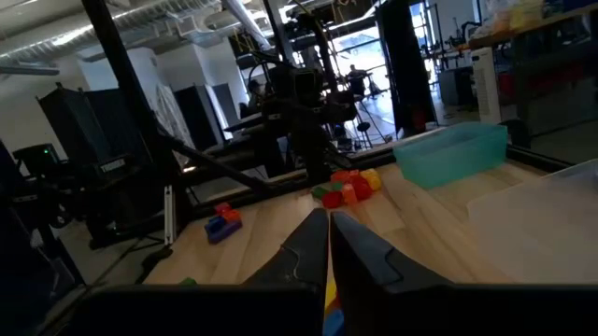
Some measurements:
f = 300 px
(1) The point at column 533, row 57 or the point at column 343, row 48, which one's closer?
Solution: point at column 533, row 57
(2) The point at column 503, row 63 or the point at column 26, row 108, which one's closer?
Solution: point at column 503, row 63
(3) The point at column 385, row 20 or the point at column 168, row 107, which one's closer?
Solution: point at column 385, row 20
(4) Where along the depth axis is the point at column 442, row 75, counting from the camera (m)? Roughly is fine.
Solution: 4.2
